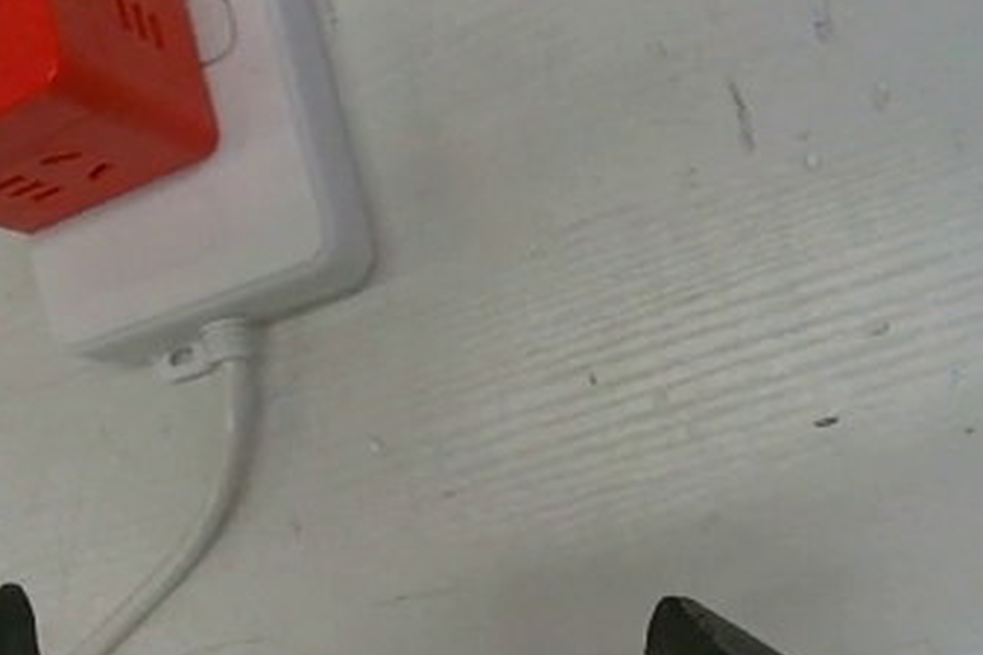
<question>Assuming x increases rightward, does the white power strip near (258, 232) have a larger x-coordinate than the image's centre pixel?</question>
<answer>no</answer>
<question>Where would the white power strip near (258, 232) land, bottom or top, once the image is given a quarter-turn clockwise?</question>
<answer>top</answer>
